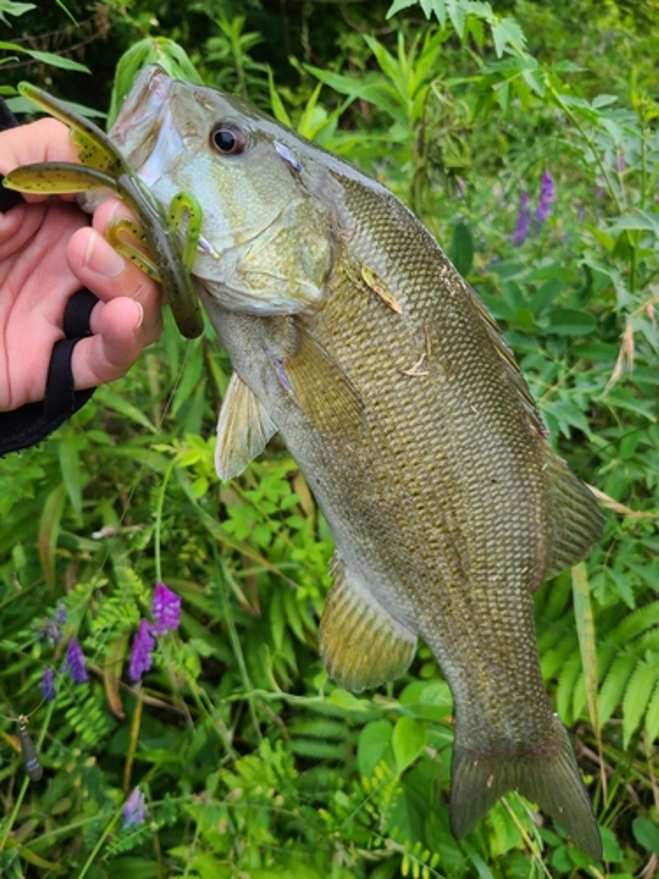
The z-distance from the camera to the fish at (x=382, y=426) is 459 millimeters.
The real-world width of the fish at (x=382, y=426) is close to 126 millimeters.
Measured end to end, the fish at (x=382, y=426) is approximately 360 millimeters.
